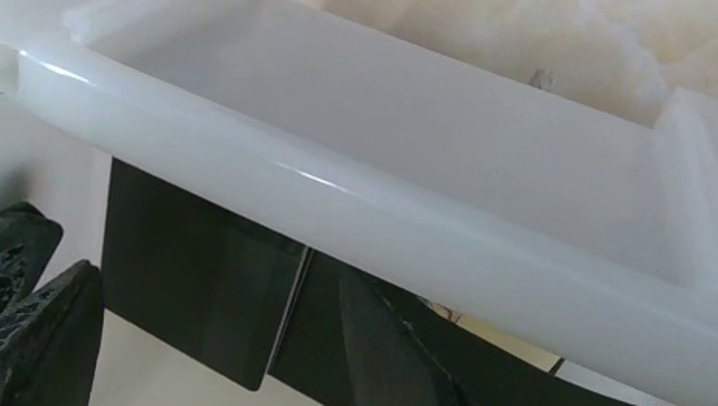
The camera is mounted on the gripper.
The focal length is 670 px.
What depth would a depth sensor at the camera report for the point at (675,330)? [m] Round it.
~0.09 m
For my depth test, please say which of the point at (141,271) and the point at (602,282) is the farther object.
The point at (141,271)
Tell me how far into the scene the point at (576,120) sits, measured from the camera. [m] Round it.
~0.15 m
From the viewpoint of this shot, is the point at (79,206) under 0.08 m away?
No
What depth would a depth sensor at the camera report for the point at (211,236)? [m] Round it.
~0.15 m
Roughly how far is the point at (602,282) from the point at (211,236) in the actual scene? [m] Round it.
~0.09 m
